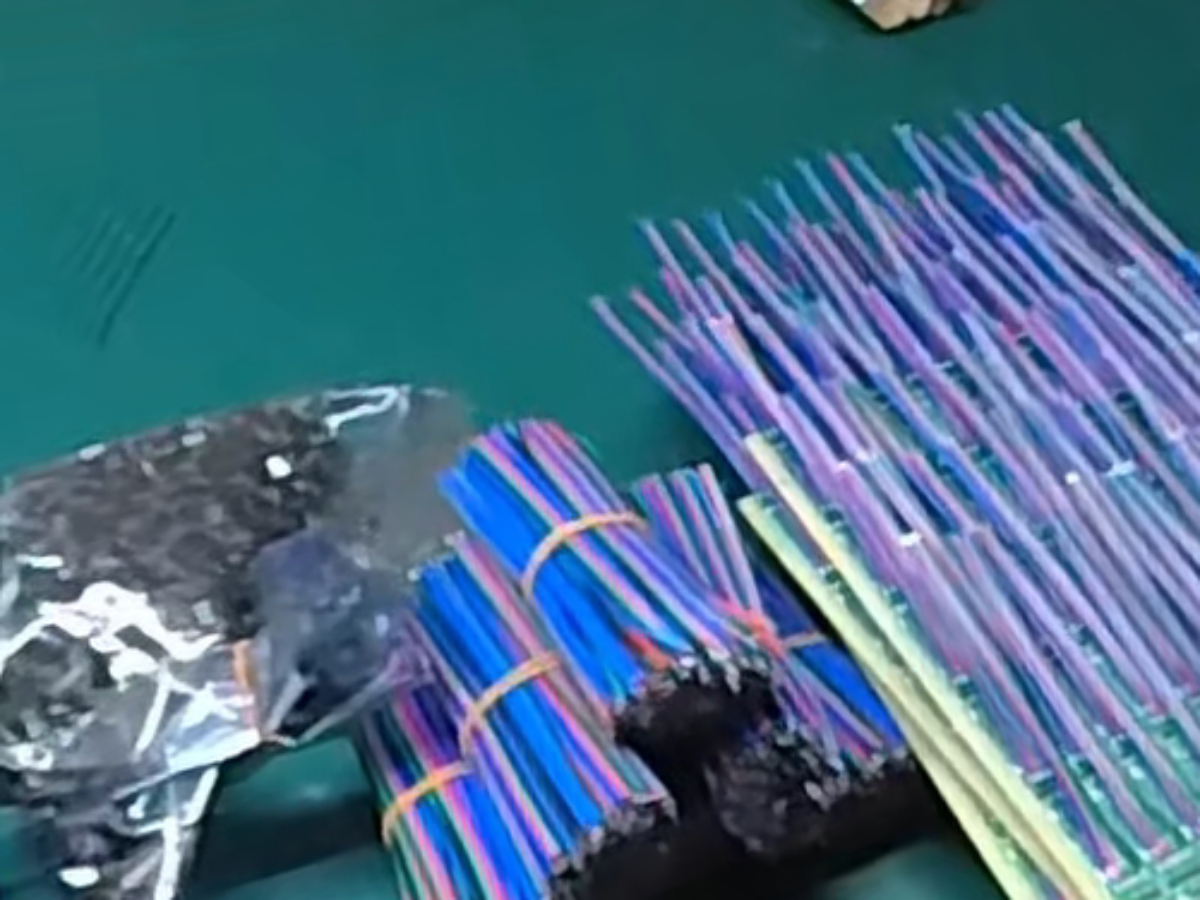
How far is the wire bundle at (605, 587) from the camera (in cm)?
42.6
